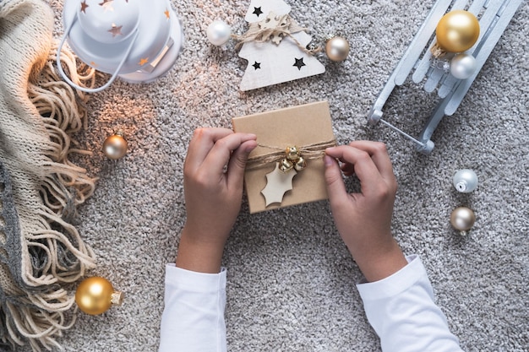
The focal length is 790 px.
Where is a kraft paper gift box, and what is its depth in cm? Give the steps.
Location: (282, 138)
Edge pixels: (271, 208), (299, 105)
Apparent size = √((299 − 271)² + (208 − 105)²) = 107 px
True size ≈ 13.5 cm
Depth = focal length × true size ÷ apparent size = 790 × 13.5 ÷ 107 = 99.7 cm
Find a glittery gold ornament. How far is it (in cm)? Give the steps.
Location: (96, 295)
Edge pixels: (75, 295), (122, 295)
Apparent size = 122 − 75 = 47 px
True size ≈ 6.2 cm
Depth = focal length × true size ÷ apparent size = 790 × 6.2 ÷ 47 = 104.2 cm
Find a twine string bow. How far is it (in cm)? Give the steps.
Location: (274, 31)
Edge pixels: (232, 35), (320, 48)
Apparent size = √((320 − 232)² + (48 − 35)²) = 89 px
True size ≈ 11.7 cm
Depth = focal length × true size ÷ apparent size = 790 × 11.7 ÷ 89 = 103.9 cm
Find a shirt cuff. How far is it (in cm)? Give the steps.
Location: (394, 281)
Edge pixels: (362, 297), (423, 267)
Apparent size = √((423 − 362)² + (297 − 267)²) = 68 px
True size ≈ 8.9 cm
Depth = focal length × true size ÷ apparent size = 790 × 8.9 ÷ 68 = 103.4 cm
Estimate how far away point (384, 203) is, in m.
1.005
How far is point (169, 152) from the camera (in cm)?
106.0
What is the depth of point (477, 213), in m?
1.063
